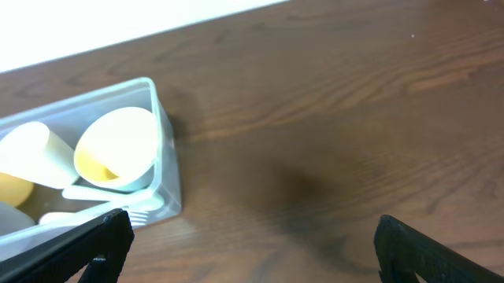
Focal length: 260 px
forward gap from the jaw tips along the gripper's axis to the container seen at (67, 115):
27.1cm
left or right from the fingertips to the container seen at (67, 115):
Left
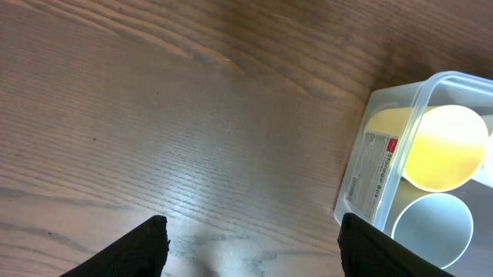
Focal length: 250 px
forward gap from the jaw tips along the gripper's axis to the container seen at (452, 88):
13.0cm
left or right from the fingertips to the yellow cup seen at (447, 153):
Right
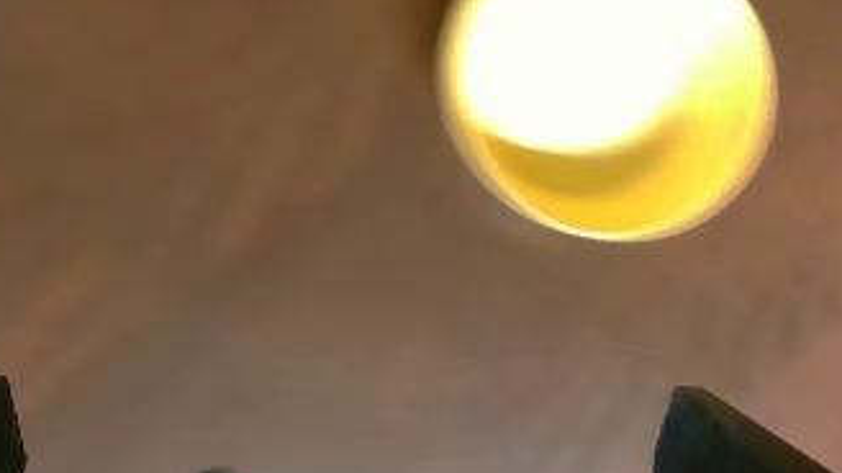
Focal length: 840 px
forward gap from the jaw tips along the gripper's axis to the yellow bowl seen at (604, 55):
26.8cm
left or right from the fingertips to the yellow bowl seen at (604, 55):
Right
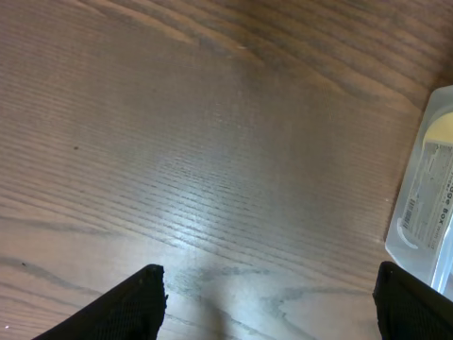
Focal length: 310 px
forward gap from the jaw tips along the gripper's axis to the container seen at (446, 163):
13.4cm
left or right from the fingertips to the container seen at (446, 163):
Right
